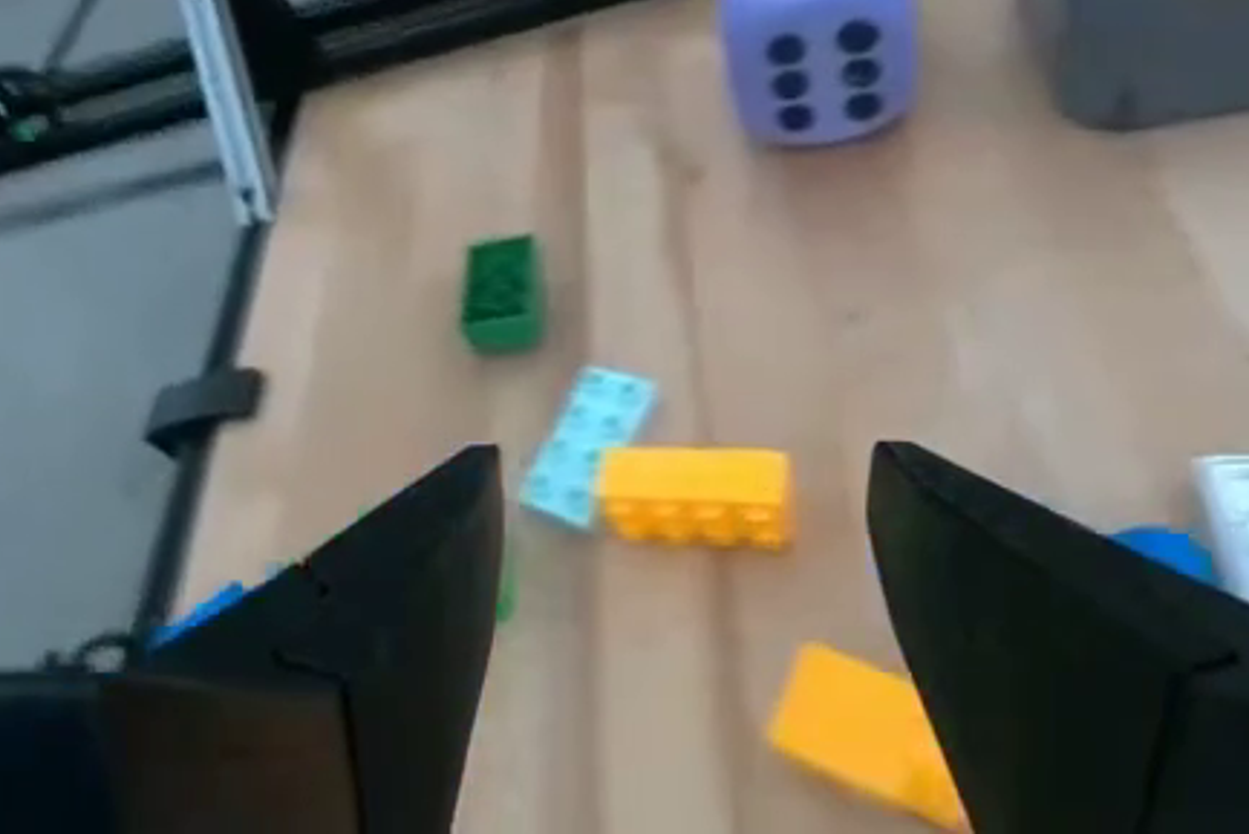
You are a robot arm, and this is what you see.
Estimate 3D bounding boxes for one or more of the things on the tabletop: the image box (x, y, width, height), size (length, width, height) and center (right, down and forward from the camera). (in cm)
1. orange toy brick: [597, 447, 196, 101]; [6.4, 2.6, 3.2]; [2.6, 3.0, 33.2] cm
2. green toy brick: [462, 237, 83, 118]; [4.8, 3.6, 2.2]; [-5.2, -5.2, 41.2] cm

